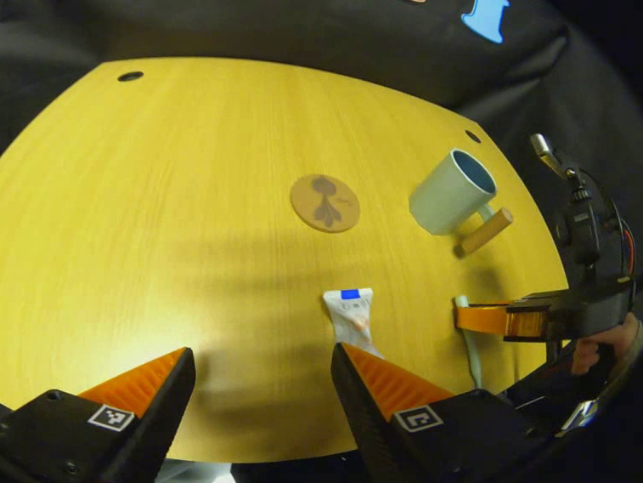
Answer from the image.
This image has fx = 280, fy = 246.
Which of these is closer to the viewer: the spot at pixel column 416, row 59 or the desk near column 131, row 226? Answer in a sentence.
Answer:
When the spot at pixel column 416, row 59 and the desk near column 131, row 226 are compared by distance to the camera, the closer is the desk near column 131, row 226.
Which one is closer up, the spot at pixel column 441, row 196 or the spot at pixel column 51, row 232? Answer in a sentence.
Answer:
Between the spot at pixel column 441, row 196 and the spot at pixel column 51, row 232, the one more in the foreground is the spot at pixel column 51, row 232.
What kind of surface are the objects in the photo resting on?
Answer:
They are resting on a light, yellowish wood-grain tabletop.
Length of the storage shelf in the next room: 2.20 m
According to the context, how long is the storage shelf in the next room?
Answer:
The storage shelf in the next room is 2.20 m long.
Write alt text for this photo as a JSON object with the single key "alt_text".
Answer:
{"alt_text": "A wrist-camera view of a wood-grain table with a mug, a round coaster and a small white tube, with black and orange gripper fingers in the foreground."}
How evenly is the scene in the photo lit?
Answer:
The lighting is uneven, with a bright glare on part of the table and dark surroundings.
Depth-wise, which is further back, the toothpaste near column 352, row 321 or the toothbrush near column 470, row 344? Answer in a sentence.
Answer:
Comparing the toothpaste near column 352, row 321 with the toothbrush near column 470, row 344, the object at greater depth is the toothbrush.
